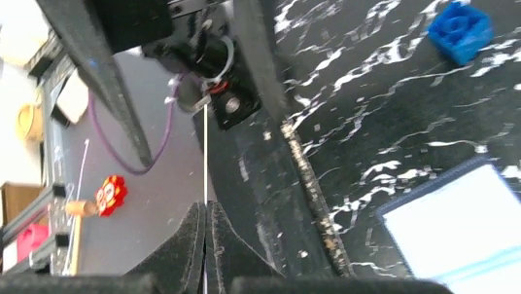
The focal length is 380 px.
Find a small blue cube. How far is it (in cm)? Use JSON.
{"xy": [461, 29], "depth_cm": 30.9}
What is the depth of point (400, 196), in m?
0.352
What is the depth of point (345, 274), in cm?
37.8
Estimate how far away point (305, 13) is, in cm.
46.7
